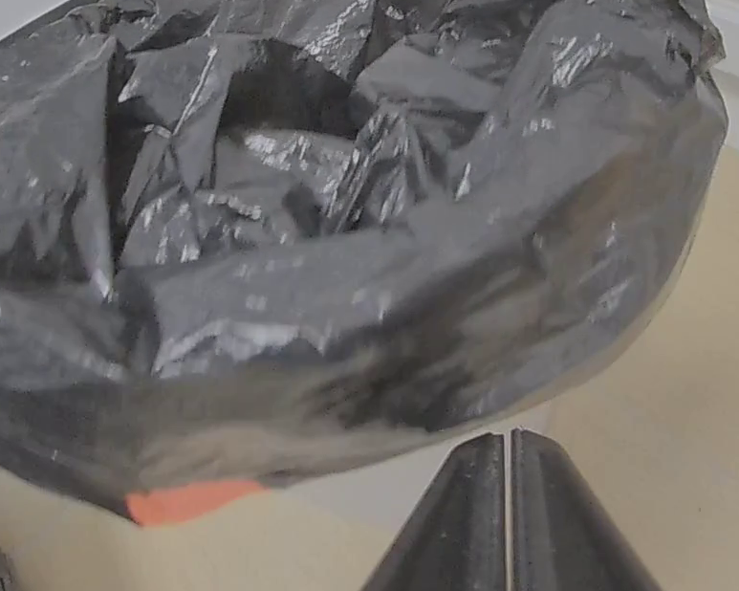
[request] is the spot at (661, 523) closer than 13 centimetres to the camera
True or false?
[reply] false
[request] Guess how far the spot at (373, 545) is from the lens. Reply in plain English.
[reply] 27.9 centimetres from the camera.
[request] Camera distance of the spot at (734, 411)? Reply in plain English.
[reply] I'd say 24.7 centimetres.
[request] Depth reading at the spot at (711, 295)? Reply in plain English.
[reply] That's 29.0 centimetres.
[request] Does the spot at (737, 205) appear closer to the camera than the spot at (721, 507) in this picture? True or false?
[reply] false
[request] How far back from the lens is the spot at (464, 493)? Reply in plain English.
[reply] About 7.9 centimetres.
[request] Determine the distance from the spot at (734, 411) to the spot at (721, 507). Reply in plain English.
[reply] Looks like 5.9 centimetres.
